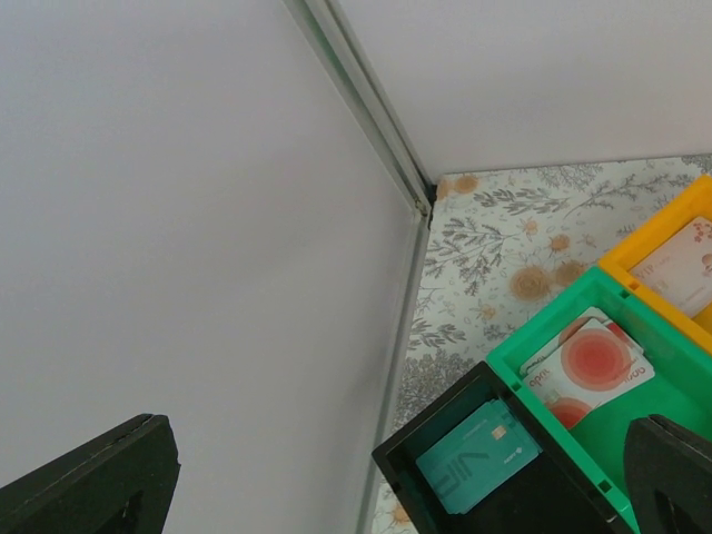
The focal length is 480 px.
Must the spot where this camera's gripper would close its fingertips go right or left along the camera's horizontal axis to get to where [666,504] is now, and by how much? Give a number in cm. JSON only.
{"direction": "right", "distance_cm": 4.3}

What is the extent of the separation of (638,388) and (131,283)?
0.395 m

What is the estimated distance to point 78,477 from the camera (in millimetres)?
70

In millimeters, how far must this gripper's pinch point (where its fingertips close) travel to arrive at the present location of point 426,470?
358

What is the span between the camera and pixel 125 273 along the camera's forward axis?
281 millimetres

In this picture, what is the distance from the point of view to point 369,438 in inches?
20.37

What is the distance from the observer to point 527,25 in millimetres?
398

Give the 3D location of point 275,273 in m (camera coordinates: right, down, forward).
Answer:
(-0.065, 0.005, 0.397)

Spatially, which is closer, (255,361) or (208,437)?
(208,437)

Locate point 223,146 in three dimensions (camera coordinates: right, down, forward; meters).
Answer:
(-0.093, -0.085, 0.347)

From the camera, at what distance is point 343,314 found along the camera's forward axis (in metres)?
0.486

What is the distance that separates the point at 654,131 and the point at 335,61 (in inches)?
12.81

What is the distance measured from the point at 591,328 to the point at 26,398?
38.9 centimetres

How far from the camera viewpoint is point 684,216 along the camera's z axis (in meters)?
0.388

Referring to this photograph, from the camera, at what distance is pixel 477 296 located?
502 millimetres

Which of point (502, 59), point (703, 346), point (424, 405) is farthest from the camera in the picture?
point (424, 405)

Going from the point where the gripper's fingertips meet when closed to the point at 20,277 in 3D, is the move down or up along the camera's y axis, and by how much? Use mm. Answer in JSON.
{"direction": "up", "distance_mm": 29}

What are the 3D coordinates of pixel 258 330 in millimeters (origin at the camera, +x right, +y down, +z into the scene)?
(-74, 49, 378)

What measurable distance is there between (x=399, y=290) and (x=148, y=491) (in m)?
0.507

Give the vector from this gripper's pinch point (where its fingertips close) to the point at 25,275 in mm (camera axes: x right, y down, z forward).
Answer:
(-164, -30, 141)

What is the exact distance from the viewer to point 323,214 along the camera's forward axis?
45.8 centimetres

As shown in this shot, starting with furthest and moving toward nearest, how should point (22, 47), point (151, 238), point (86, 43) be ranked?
1. point (151, 238)
2. point (86, 43)
3. point (22, 47)

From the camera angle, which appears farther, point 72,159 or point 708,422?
point 708,422

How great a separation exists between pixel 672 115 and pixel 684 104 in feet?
0.053

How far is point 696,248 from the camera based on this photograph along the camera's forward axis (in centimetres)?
38.4

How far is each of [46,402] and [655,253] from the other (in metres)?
0.444

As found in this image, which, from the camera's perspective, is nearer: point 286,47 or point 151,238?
point 151,238
